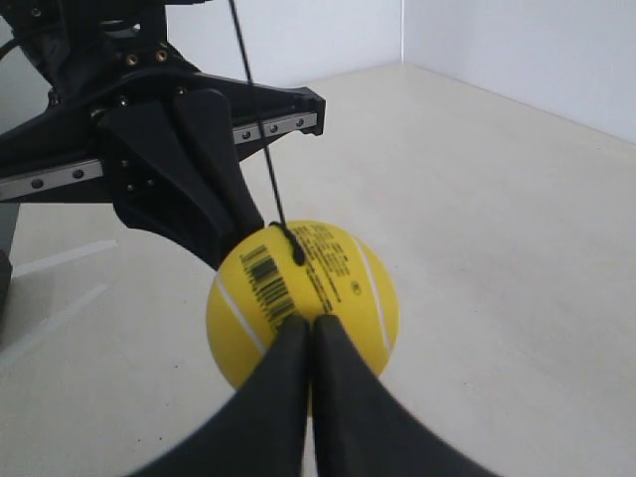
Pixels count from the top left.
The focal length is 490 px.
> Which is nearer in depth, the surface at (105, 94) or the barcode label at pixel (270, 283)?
It's the barcode label at pixel (270, 283).
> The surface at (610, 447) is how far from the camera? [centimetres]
I'd say 28.0 cm.
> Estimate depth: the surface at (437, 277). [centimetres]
It's roughly 42.6 cm from the lens.
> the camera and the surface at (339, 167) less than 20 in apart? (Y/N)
N
